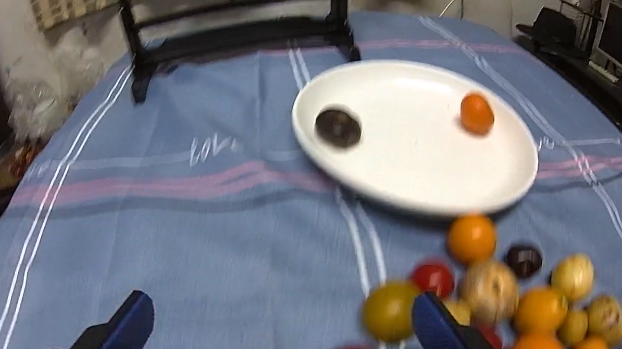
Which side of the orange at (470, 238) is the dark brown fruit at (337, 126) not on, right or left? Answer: right
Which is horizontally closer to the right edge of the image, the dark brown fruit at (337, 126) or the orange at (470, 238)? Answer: the orange
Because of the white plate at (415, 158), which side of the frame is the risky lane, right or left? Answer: right
